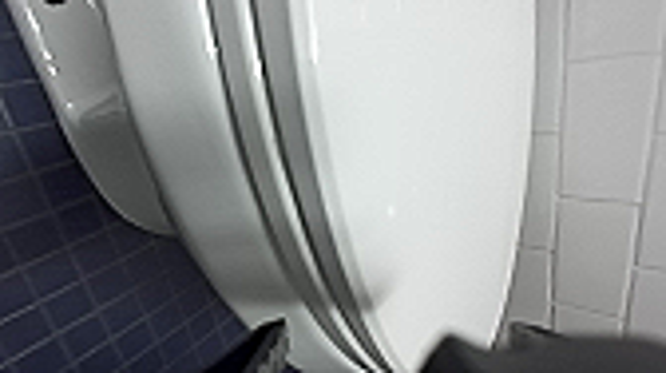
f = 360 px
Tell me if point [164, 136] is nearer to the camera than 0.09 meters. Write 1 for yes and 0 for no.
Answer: 0
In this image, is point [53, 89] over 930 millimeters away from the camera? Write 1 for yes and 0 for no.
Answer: 0
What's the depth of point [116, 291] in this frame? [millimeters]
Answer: Close to 518 millimeters.
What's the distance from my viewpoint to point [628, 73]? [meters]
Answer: Somewhere near 0.381 meters.
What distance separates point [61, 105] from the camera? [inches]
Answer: I'd say 16.8 inches.
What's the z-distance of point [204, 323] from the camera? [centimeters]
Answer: The depth is 63.9 centimeters.
